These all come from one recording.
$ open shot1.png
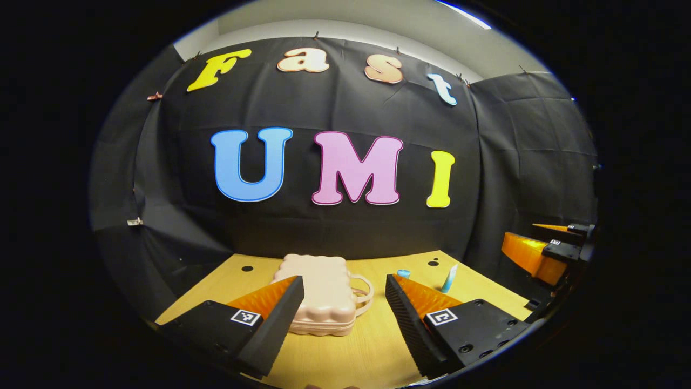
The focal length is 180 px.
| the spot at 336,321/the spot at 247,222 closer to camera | the spot at 336,321 |
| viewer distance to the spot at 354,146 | 64cm |
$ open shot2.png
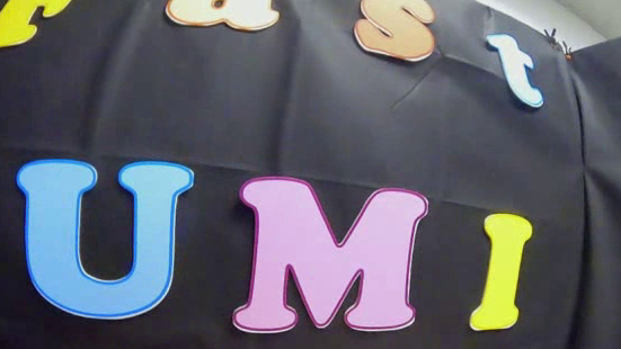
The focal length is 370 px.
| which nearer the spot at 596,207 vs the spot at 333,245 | the spot at 333,245 |
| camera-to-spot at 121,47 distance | 62cm |
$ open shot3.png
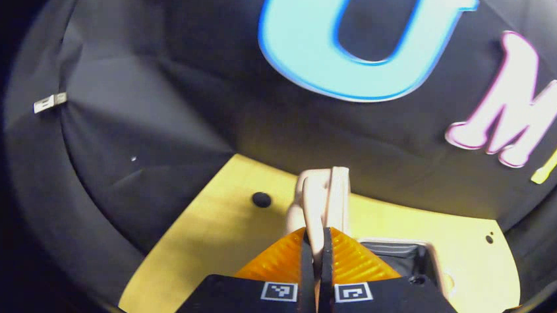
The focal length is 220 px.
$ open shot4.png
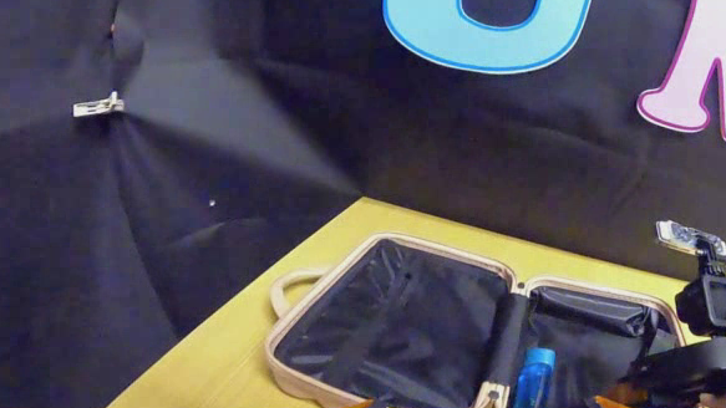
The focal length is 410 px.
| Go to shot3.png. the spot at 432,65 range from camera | 25cm |
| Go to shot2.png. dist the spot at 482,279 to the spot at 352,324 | 30cm |
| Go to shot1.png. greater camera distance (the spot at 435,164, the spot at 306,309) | the spot at 435,164 |
